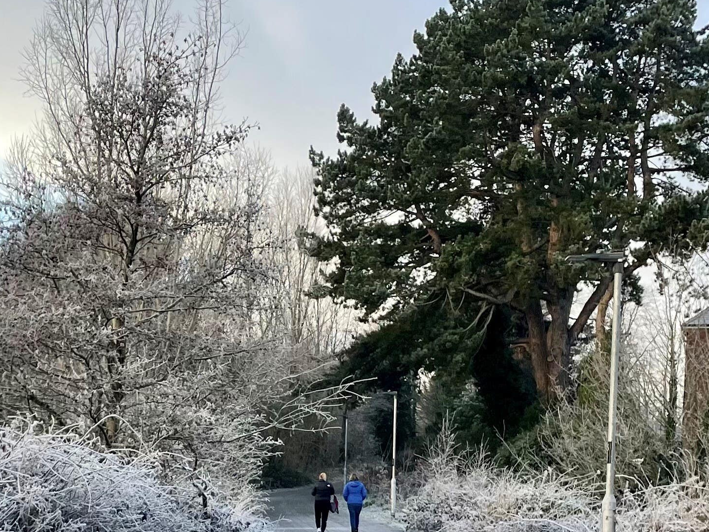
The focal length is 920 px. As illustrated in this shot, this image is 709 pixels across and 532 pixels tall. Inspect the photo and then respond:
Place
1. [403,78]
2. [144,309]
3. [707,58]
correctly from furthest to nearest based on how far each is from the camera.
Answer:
1. [403,78]
2. [707,58]
3. [144,309]

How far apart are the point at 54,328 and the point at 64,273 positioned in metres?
1.08

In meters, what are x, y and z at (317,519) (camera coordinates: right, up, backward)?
(-1.02, -6.98, -25.27)

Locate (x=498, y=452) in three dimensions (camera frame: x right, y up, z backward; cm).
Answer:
(527, -682, -3333)

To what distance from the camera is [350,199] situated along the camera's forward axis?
32528 mm

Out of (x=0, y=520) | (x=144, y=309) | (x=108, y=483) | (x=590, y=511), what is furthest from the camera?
(x=590, y=511)

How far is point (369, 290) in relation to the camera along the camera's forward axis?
29830 mm

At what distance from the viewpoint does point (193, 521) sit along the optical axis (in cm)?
1228

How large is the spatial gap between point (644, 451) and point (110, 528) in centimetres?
1437

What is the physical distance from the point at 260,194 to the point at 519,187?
1455cm

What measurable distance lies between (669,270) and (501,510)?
825 centimetres

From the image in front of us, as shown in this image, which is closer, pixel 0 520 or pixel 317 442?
pixel 0 520

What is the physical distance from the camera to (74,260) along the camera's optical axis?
46.6 feet

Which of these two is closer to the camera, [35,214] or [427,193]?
[35,214]

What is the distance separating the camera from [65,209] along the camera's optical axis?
587 inches

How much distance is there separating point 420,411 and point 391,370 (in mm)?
24142

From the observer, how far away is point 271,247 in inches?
626

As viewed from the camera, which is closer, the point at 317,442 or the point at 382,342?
the point at 382,342

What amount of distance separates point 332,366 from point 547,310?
9199mm

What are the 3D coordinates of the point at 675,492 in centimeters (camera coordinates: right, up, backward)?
(488, -344, -1369)

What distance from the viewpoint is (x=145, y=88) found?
1519 centimetres

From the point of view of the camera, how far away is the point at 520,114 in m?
30.3

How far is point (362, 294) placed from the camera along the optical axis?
30.0 metres
